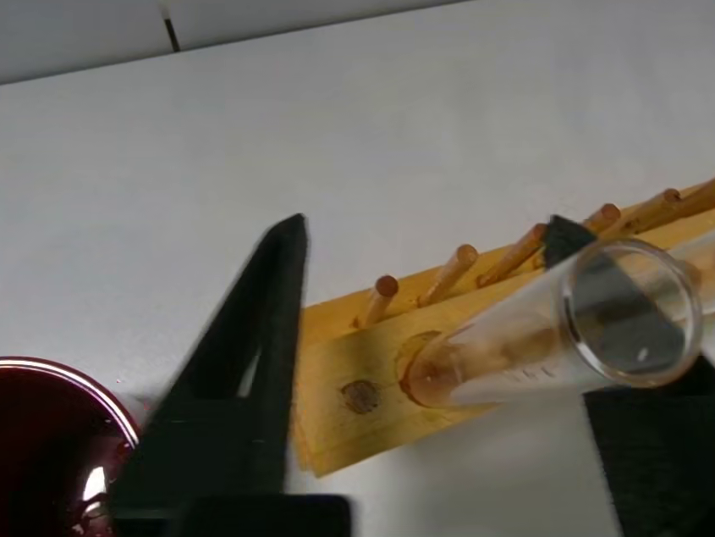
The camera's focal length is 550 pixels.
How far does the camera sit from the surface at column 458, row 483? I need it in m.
0.235 meters

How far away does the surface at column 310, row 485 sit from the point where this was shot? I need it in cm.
22.8 centimeters

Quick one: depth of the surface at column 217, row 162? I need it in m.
0.274 meters

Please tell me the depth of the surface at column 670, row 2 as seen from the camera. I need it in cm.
34.3 centimeters

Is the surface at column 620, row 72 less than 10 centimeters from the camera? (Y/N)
N

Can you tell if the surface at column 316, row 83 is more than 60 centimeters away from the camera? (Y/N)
N

